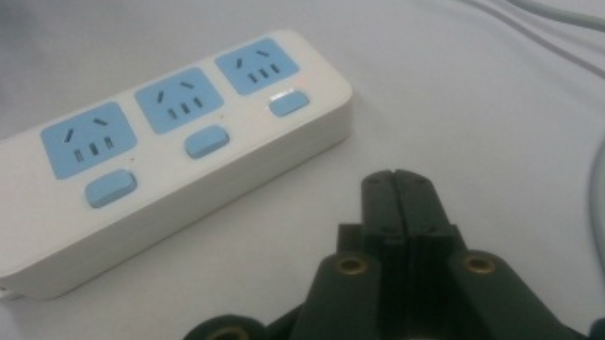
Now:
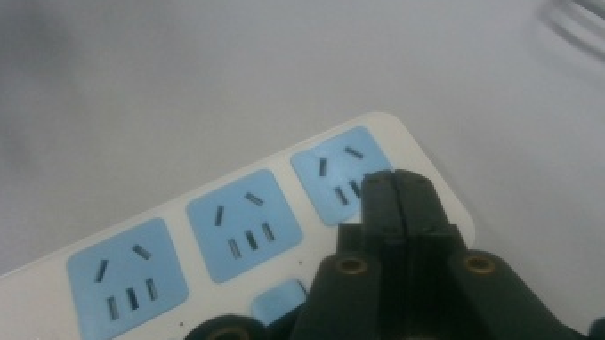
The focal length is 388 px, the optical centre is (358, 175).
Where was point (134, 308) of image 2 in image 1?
[95, 154]
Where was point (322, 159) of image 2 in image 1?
[239, 58]
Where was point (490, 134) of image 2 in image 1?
[378, 54]
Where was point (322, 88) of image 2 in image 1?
[247, 35]
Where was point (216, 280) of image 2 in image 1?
[159, 132]
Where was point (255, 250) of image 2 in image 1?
[188, 113]
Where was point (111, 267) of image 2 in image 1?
[76, 133]
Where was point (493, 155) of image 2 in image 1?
[381, 66]
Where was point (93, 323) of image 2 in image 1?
[63, 165]
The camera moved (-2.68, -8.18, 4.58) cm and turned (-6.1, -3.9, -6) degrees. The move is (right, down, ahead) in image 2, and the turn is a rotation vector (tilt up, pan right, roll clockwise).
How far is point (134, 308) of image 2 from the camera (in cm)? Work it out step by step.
Match in image 1: (95, 154)
Lens distortion: small
Corrected for the turn = (95, 154) rotated by (6.1, 3.9, 6) degrees = (134, 89)
Parallax in y = 89 - 308 = -219 px
Pixels from centre = 89 - 175 = -86 px
Depth = (focal length × move down - pixels from centre × move ahead) / parallax = (388 × (-8.18) - (-86) × 4.58) / (-219) = (-3173.84 - (-393.88)) / (-219) = -2779.96 / (-219) = 12.7 cm
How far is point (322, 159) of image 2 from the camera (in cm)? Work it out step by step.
Match in image 1: (239, 58)
Lens distortion: small
Corrected for the turn = (239, 58) rotated by (6.1, 3.9, 6) degrees = (278, 3)
Parallax in y = 3 - 159 = -156 px
Pixels from centre = 3 - 175 = -172 px
Depth = (focal length × move down - pixels from centre × move ahead) / parallax = (388 × (-8.18) - (-172) × 4.58) / (-156) = (-3173.84 - (-787.76)) / (-156) = -2386.08 / (-156) = 15.3 cm
